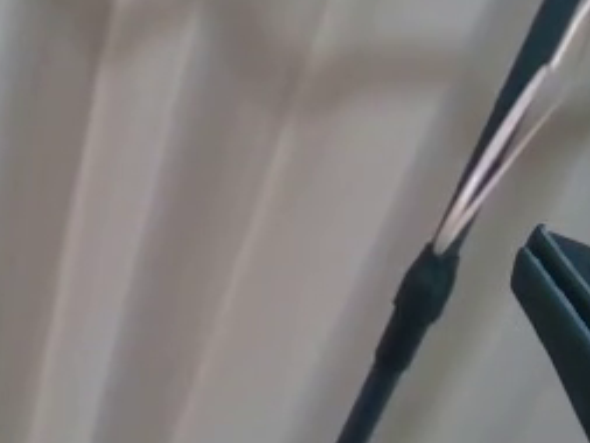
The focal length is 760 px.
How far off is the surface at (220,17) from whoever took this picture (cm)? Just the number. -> 73.0
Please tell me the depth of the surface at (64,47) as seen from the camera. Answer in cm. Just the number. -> 75.7
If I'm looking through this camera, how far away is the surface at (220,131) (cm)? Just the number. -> 78.5
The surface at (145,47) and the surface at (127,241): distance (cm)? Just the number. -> 21.0
